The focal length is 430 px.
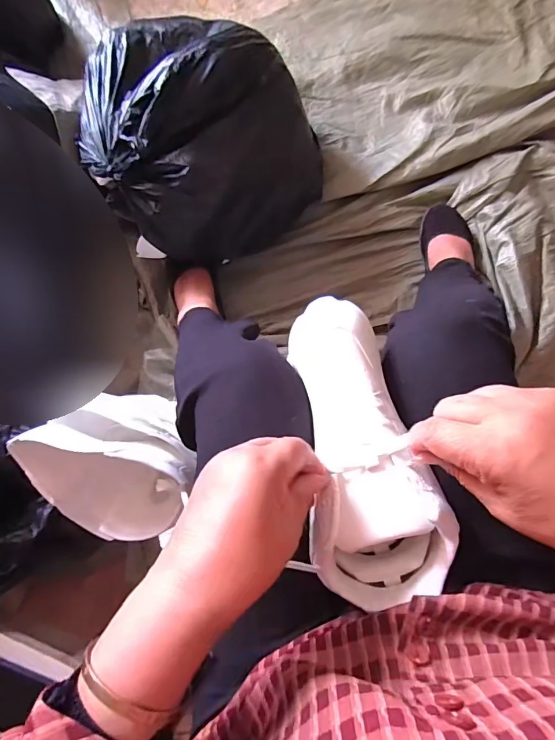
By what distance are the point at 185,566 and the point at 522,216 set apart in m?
0.804

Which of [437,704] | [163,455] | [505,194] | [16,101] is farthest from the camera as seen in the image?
[505,194]

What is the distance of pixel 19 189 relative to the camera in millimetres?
733

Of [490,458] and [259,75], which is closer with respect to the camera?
[490,458]

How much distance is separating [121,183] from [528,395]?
2.067 ft

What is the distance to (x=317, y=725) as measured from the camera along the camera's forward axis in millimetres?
215

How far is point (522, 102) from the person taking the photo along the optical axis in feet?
2.649

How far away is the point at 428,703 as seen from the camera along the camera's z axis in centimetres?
21.0

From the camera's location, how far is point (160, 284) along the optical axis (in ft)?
2.795

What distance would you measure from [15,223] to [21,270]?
0.079 m

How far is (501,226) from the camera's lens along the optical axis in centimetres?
78.0

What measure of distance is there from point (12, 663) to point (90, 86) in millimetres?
870

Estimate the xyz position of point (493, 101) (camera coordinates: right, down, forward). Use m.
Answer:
(0.406, -0.504, 0.811)

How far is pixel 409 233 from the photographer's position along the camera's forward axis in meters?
0.820

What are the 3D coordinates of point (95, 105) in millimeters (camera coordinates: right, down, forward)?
(-287, -417, 680)

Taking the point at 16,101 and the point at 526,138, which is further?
the point at 526,138

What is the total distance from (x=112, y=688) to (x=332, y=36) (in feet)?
3.655

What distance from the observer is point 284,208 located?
0.799 meters

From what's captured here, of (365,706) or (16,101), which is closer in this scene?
(365,706)

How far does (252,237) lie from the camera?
30.77 inches

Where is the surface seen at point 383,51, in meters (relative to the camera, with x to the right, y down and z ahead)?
(0.210, -0.632, 0.858)

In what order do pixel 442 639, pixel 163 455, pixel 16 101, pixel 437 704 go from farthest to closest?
pixel 16 101 → pixel 163 455 → pixel 442 639 → pixel 437 704

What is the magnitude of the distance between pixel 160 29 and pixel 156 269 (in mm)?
392
